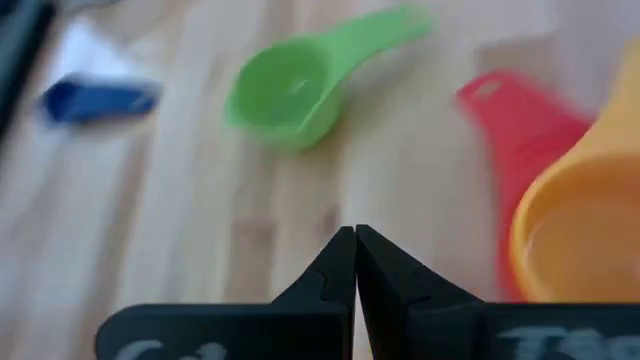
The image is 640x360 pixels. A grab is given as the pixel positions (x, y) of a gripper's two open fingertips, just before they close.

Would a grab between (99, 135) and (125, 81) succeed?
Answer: Yes

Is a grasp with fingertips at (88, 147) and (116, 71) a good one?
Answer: Yes

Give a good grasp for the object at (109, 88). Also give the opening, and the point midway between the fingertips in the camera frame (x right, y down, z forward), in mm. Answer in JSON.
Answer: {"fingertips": [[82, 140], [108, 81]], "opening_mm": 66, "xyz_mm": [-226, -73, 319]}

